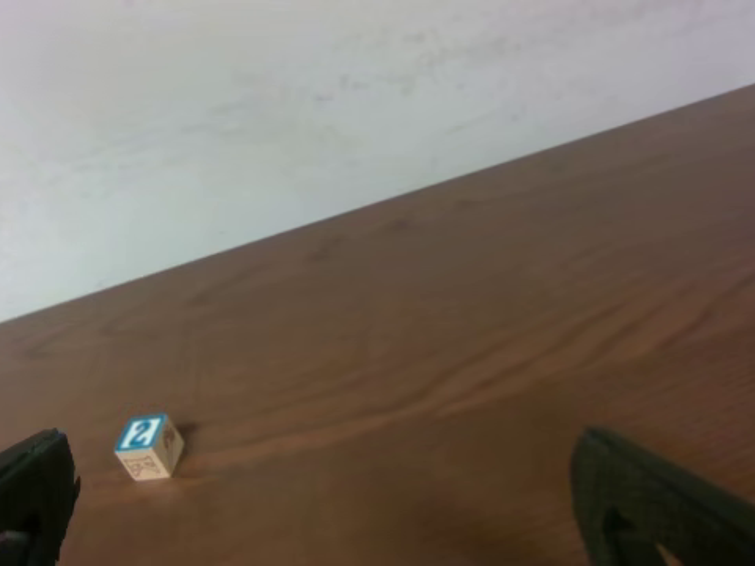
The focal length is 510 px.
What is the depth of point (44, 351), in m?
0.551
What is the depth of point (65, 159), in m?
0.598
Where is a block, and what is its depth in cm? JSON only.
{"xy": [150, 445], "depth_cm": 32.7}
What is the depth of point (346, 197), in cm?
63.5
